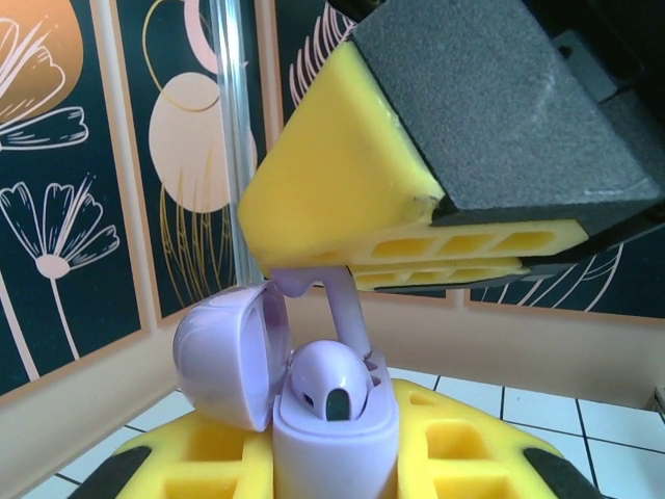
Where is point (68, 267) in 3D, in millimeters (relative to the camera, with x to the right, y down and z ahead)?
(-350, 21, 543)

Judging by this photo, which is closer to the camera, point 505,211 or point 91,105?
point 505,211

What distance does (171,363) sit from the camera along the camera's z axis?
71.5 centimetres

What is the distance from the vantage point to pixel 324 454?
2.38 inches

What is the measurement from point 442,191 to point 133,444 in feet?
0.213

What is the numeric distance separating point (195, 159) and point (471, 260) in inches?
28.81

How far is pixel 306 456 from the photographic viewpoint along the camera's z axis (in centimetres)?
6.3

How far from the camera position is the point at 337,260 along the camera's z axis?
3.08 inches

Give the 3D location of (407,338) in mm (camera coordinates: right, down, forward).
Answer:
(146, 163, 775)

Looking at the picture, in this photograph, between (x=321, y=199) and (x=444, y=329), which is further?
(x=444, y=329)

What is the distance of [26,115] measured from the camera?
0.489 m

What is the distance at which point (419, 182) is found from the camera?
0.060 meters

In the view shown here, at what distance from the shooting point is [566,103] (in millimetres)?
63

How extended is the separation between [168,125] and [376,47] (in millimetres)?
706

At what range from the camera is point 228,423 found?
0.070 m

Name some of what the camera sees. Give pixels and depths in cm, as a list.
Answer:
- upright lilac charging case (335, 442): 6.1 cm

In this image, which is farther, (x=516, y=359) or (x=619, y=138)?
(x=516, y=359)

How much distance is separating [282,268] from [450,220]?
0.113 ft
